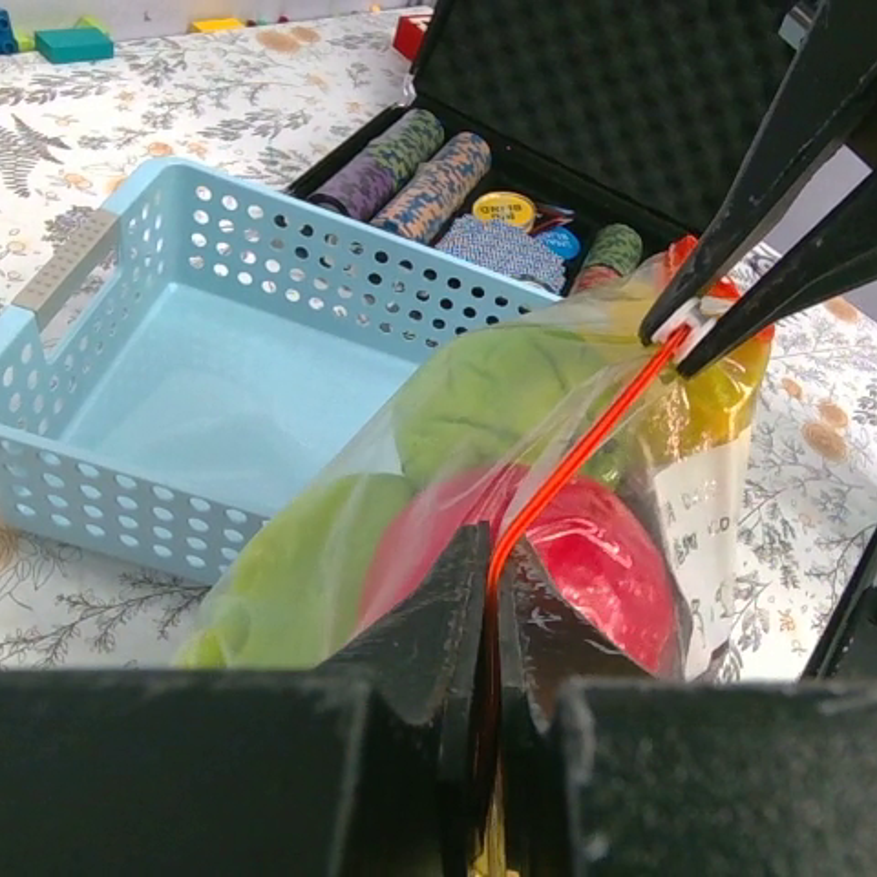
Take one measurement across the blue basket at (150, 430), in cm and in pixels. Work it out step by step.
Physical size ≈ 23.3 cm
Edge pixels: (4, 518), (359, 224)
Size in pixels = sqrt((359 - 4)^2 + (518 - 224)^2) = 461 px
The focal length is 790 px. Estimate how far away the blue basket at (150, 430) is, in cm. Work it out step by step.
Depth = focal length * physical size / size in pixels = 790 * 23.3 / 461 = 39.9 cm
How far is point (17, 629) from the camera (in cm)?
32.7
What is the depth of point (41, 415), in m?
0.359
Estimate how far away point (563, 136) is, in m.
0.670
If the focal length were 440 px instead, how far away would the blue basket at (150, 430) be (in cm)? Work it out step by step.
Depth = focal length * physical size / size in pixels = 440 * 23.3 / 461 = 22.2 cm
